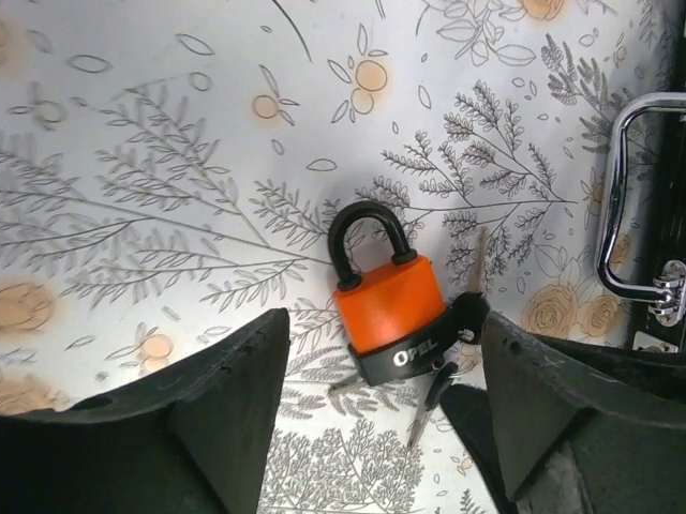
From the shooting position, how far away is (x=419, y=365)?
18.9 cm

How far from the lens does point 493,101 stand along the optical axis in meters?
0.20

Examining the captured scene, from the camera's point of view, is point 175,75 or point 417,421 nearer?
point 175,75

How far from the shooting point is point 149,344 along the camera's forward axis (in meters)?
0.18

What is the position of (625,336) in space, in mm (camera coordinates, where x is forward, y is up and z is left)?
(264, -49, -173)

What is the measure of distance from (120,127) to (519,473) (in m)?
0.15

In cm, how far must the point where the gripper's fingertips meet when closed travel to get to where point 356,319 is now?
3.5

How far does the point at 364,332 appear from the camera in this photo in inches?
7.21

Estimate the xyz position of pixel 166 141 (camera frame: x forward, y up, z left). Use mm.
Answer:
(162, 39, 59)

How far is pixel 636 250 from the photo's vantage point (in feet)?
0.81

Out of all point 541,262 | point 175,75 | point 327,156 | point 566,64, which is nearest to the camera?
point 175,75

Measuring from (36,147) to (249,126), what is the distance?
65 millimetres

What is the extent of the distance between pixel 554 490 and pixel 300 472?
158 mm

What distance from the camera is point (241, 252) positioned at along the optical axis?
0.18 metres

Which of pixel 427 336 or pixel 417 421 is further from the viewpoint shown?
pixel 417 421

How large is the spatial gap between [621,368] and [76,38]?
0.745 feet

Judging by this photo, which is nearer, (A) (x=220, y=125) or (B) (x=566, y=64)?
(A) (x=220, y=125)

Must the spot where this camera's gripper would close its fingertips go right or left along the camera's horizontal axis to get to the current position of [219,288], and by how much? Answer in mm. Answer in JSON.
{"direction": "left", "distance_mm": 60}

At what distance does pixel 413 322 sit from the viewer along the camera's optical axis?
7.31 inches

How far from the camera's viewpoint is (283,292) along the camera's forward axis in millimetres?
189

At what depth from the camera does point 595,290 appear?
24.6 cm

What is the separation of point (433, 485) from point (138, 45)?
241mm

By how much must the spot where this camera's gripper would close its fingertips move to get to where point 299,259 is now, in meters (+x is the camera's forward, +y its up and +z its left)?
(0.039, 0.019, 0.030)

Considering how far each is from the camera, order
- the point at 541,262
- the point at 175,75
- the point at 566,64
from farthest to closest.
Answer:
the point at 541,262 > the point at 566,64 > the point at 175,75

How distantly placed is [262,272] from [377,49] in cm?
9.6

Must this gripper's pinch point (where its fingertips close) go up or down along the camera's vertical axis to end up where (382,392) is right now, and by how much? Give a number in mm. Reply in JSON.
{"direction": "down", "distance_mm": 44}

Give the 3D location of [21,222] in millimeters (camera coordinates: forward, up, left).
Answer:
(156, 11, 101)
